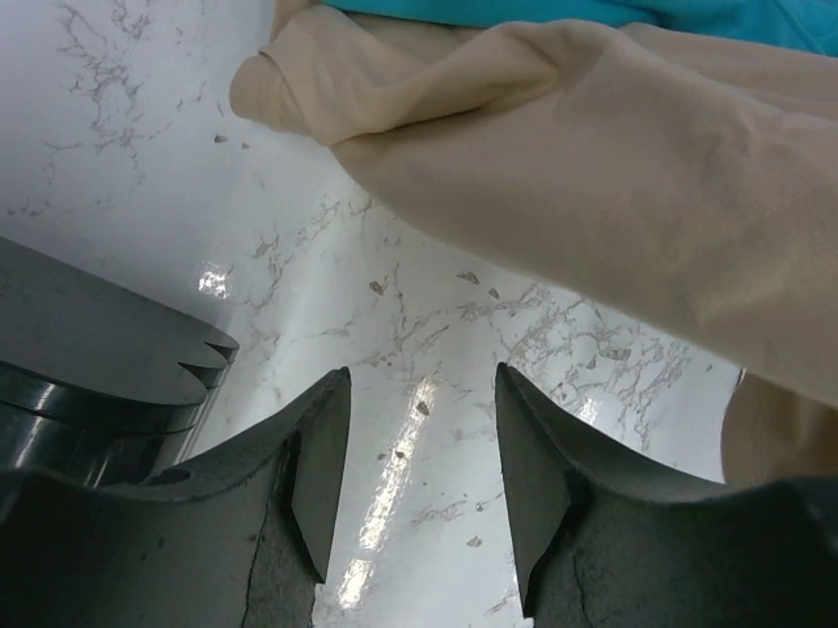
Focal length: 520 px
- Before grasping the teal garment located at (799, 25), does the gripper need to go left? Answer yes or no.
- No.
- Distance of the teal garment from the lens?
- 0.300 metres.
